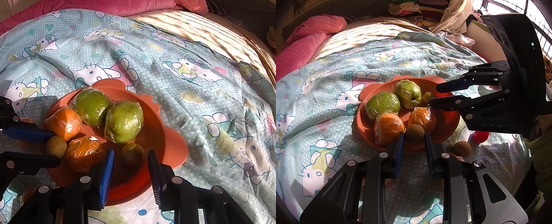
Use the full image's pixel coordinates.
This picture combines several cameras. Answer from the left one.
the orange plate at (168, 141) vs point (73, 82) farther: Point (73, 82)
point (128, 172) vs point (154, 24) farther: Point (154, 24)
point (131, 154) vs point (175, 31) farther: Point (175, 31)
point (150, 1) vs point (181, 212) farther: Point (150, 1)
